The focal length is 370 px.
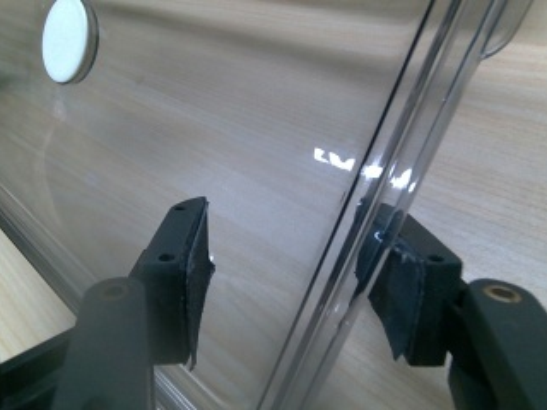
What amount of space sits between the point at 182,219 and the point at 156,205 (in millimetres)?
82

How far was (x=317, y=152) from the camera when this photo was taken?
15.0 centimetres

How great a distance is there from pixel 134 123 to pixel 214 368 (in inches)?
5.15

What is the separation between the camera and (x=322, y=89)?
0.532ft

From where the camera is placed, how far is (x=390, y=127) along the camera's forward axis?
13.0cm

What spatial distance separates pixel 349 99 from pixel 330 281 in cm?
8.2

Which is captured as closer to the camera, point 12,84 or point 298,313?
point 298,313

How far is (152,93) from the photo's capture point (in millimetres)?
198

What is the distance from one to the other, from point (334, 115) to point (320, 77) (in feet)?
0.073

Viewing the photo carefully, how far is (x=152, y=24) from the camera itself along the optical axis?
0.226m

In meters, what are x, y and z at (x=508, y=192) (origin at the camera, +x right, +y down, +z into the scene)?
(0.074, -0.004, 0.121)

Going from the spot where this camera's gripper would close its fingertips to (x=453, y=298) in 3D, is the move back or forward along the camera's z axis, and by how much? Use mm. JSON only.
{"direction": "back", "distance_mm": 40}

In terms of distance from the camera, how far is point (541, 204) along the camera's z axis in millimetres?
117

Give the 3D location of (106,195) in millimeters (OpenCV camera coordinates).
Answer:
(-82, -5, 178)

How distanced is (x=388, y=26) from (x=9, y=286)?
0.216 metres

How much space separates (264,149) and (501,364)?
11.9cm

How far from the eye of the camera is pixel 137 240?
161 millimetres

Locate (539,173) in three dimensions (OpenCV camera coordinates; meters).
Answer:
(0.083, -0.010, 0.121)

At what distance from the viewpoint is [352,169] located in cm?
13.4

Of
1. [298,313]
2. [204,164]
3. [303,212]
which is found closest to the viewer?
[298,313]

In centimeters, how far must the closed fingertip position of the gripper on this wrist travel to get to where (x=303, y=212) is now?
3.0

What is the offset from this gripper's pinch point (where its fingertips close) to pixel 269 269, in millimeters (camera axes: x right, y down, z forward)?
(-3, 15, 23)

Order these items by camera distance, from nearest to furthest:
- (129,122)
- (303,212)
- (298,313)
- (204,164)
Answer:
(298,313)
(303,212)
(204,164)
(129,122)

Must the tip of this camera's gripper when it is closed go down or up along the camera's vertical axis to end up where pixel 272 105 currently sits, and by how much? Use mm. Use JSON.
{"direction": "up", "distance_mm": 54}

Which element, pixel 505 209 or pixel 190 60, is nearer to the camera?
pixel 505 209

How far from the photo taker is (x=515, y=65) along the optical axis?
0.455ft

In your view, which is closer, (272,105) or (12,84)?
(272,105)
